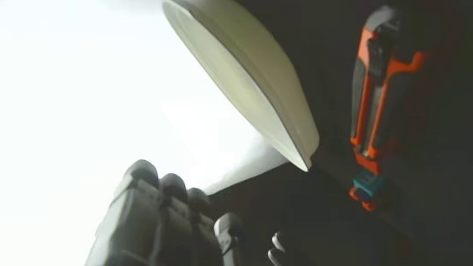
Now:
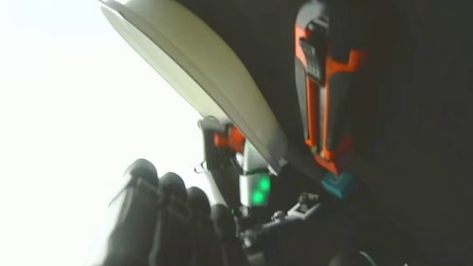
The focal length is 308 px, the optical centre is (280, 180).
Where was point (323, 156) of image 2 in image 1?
[367, 155]
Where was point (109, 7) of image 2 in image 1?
[175, 2]
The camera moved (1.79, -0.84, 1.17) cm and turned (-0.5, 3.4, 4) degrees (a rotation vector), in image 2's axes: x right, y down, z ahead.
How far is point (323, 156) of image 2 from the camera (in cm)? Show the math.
Match in image 1: (367, 155)
Lens distortion: small
Without the rotation = (367, 155) rotated by (0.5, -3.4, -4) degrees = (346, 147)
Shift in x = 346 − 323 = 23 px
Pixels from centre = 346 − 280 = 66 px
Depth = (focal length × move right − pixels from centre × move ahead) / shift = (308 × 1.79 − 66 × 1.17) / 23 = (551.32 − 77.22) / 23 = 474.1 / 23 = 20.6 cm
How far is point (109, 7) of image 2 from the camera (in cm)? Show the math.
Match in image 1: (175, 2)
Lens distortion: too large to triangulate
Depth ≈ 20.8 cm
